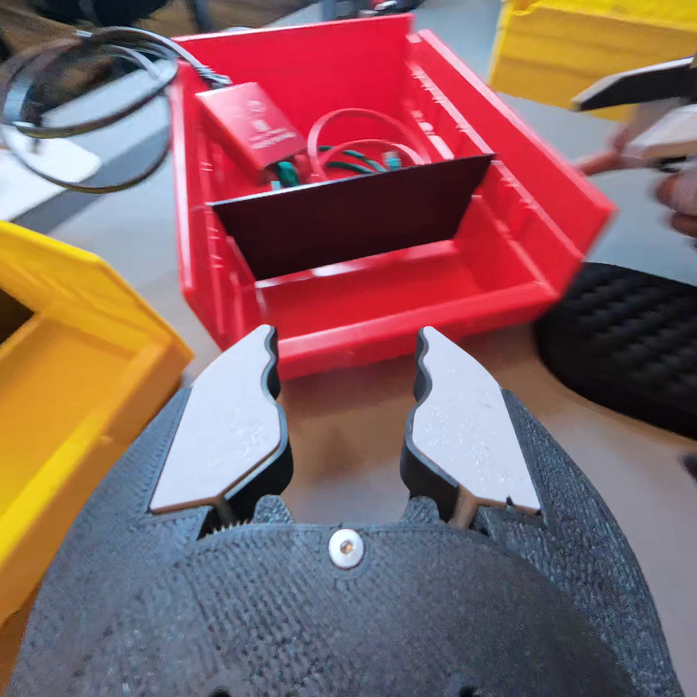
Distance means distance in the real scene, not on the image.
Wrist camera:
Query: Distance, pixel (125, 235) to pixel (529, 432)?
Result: about 35.6 centimetres
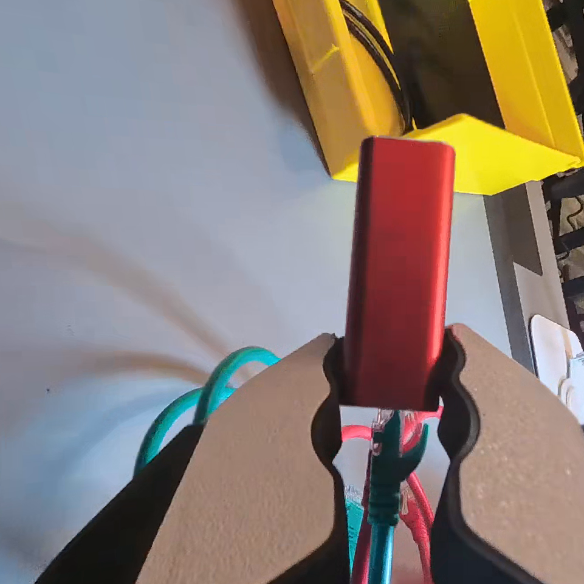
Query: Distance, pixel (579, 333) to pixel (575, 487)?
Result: about 217.3 centimetres
